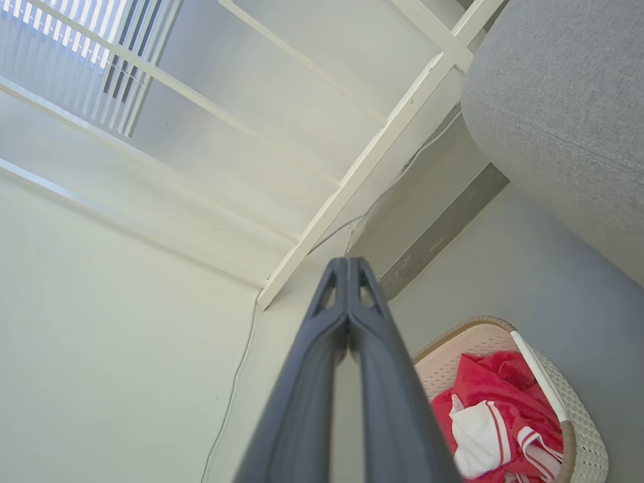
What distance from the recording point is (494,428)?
0.405 m

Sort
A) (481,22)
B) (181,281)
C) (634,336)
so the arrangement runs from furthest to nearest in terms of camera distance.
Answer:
(181,281), (481,22), (634,336)

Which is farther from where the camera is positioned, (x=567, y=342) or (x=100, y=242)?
(x=100, y=242)

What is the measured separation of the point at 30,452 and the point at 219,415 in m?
0.441

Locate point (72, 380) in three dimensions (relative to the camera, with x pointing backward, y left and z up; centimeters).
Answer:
(-82.3, 62.4, -34.7)

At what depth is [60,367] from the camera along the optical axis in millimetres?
814

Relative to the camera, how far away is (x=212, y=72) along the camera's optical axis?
0.912 m

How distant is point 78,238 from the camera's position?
0.871 m

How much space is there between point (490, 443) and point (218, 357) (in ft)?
2.571

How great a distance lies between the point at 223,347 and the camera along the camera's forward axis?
39.04 inches

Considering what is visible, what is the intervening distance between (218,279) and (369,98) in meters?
0.708

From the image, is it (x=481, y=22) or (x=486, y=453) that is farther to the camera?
(x=481, y=22)

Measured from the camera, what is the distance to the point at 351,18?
0.857 m

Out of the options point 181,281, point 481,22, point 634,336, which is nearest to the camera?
point 634,336

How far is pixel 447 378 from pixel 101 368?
848 mm

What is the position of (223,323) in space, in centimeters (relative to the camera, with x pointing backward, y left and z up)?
(-99.9, 29.8, -24.8)

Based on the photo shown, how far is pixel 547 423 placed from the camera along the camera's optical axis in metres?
0.362

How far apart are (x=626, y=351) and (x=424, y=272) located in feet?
1.437

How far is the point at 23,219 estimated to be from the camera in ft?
2.711

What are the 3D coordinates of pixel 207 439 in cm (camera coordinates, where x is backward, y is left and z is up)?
(-94.4, 32.9, -56.9)

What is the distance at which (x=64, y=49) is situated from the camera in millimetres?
851

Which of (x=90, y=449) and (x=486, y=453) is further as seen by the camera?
(x=90, y=449)

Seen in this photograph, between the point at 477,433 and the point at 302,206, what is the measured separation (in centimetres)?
84.8
